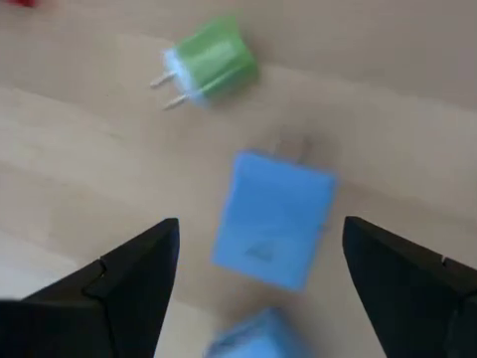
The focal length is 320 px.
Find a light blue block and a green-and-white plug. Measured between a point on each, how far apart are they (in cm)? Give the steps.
Light blue block: at (280, 193), depth ~ 14.0 cm
Green-and-white plug: at (210, 61), depth ~ 14.0 cm
Difference in the image plane ~ 6.5 cm
Depth difference = 14.0 - 14.0 = 0.0 cm
Total distance = sqrt(difference in the image plane**2 + depth difference**2) = sqrt(6.5**2 + 0.0**2) = 6.5 cm
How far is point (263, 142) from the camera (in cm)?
16.7
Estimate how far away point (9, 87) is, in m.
0.199
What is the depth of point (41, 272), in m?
0.214
